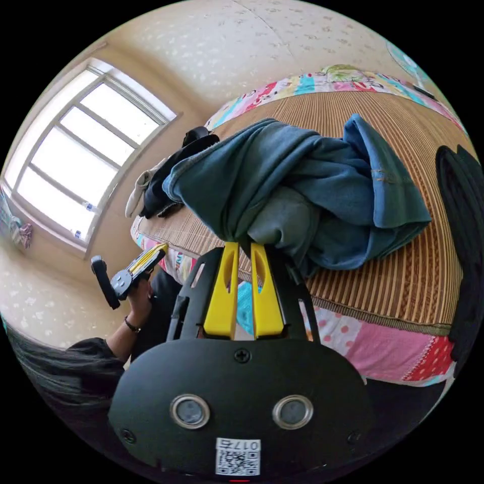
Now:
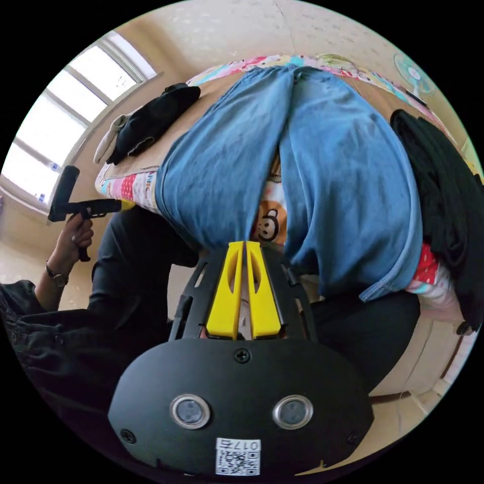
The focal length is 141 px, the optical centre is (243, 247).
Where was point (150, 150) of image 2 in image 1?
[179, 219]
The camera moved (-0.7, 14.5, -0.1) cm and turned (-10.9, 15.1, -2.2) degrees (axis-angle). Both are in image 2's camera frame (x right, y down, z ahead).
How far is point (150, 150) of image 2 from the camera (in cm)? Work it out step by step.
Match in image 1: (179, 219)
Lens distortion: too large to triangulate
Estimated depth: about 35.8 cm
